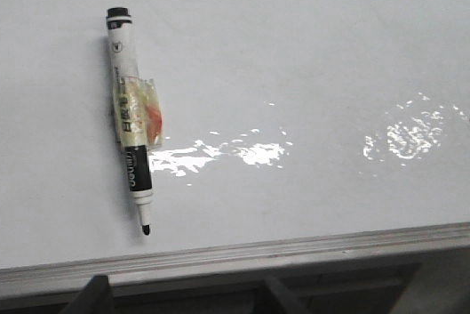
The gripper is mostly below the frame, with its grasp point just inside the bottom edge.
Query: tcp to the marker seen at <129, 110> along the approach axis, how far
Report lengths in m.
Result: Something like 0.159 metres.
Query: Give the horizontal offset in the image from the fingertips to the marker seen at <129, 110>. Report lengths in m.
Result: 0.031 metres left, more or less.
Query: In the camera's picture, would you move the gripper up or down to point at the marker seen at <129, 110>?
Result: I'd say up.
